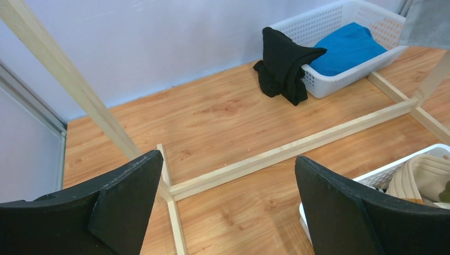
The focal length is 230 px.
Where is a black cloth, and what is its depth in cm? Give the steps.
Position in the image: (283, 64)
Endpoints: (272, 97), (293, 42)
Span in the image = √((293 - 272)² + (97 - 42)²) = 59 px
Physical span ≈ 14.5 cm
Depth = focal length · physical span / span in the image = 230 · 14.5 / 59 = 56.5 cm
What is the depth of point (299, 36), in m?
0.69
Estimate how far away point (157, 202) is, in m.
0.47
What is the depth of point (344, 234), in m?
0.09
